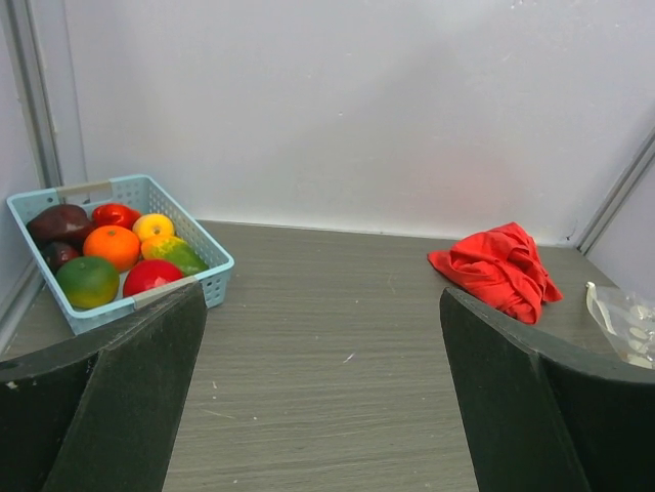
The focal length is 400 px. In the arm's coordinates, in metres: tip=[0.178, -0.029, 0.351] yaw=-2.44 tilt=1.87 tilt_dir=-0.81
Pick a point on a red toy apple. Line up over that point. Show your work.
Red toy apple: pixel (150, 274)
Where the gripper would land: below the picture
Error right in the picture ≈ -0.185 m
Error up in the picture ≈ 0.305 m
Picture right, in the arm's axes = (cos(yaw), sin(yaw)) = (cos(-2.44), sin(-2.44)) = (-0.764, -0.645)
Picture up, in the arm's axes = (-sin(yaw), cos(yaw)) = (0.645, -0.764)
Move = error right × picture right + error up × picture up = -0.185 × (-0.764, -0.645) + 0.305 × (0.645, -0.764) = (0.338, -0.114) m
New position = tip + move = (0.178, -0.029) + (0.338, -0.114) = (0.516, -0.143) m
Distance to move = √(0.338² + (-0.114)²) = 0.357 m
Lined up before moving (within 0.02 m)? 0.357 ≥ 0.02, so no
